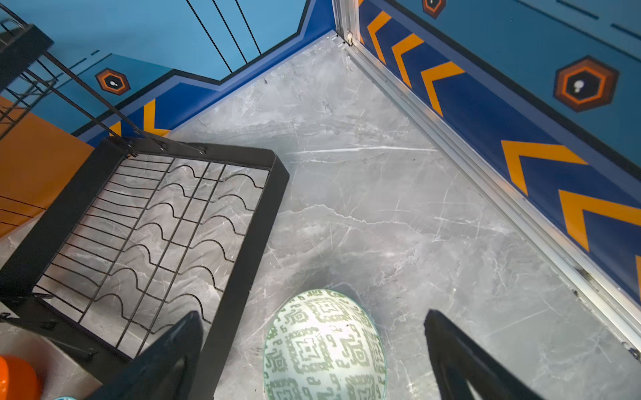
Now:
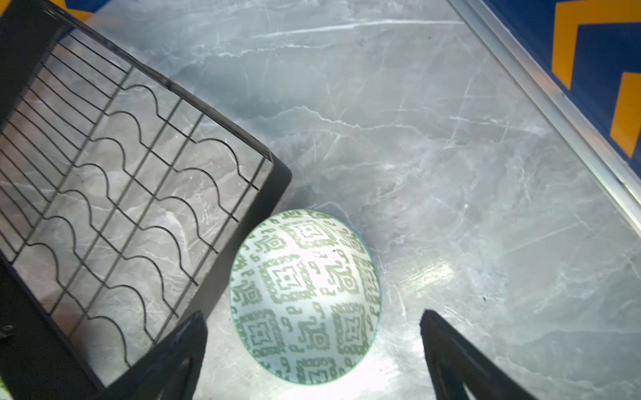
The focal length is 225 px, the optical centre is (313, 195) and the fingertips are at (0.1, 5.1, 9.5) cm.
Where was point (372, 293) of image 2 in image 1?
[379, 363]
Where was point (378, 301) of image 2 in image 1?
[384, 371]
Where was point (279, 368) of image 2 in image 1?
out of view
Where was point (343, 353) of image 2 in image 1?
out of view
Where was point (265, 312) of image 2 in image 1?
[289, 381]
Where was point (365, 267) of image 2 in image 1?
[372, 340]
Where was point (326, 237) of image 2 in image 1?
[341, 313]
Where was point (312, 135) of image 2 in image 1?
[329, 226]
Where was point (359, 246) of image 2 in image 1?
[367, 322]
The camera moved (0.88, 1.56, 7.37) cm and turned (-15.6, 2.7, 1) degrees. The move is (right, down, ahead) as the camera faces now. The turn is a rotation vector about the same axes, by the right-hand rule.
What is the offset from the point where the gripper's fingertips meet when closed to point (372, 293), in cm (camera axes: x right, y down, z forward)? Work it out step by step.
In image 1: (379, 363)
Lens distortion: small, but non-square pixels can throw off triangulation
Depth by eye ≈ 16.3 cm
Right of the camera ≈ 4.3 cm
Down from the camera ≈ 6.6 cm
From the fingertips = (right, down, depth) − fingertips = (4.3, 6.6, 16.3) − (0.1, 5.1, 9.5) = (4.2, 1.5, 6.8) cm
Between the fingers? no
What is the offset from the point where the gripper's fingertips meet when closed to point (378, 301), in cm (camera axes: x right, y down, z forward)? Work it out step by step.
In image 1: (384, 371)
Lens distortion: small, but non-square pixels can throw off triangulation
Depth by eye ≈ 16.1 cm
Right of the camera ≈ 4.7 cm
Down from the camera ≈ 7.1 cm
From the fingertips = (right, down, depth) − fingertips = (4.7, 7.1, 16.1) − (0.1, 5.1, 9.5) = (4.6, 2.0, 6.6) cm
Between the fingers? no
